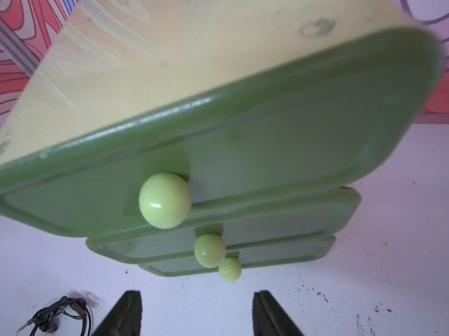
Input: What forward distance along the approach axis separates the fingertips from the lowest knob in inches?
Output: 3.4 in
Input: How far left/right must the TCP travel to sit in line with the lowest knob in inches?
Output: 1.1 in to the right
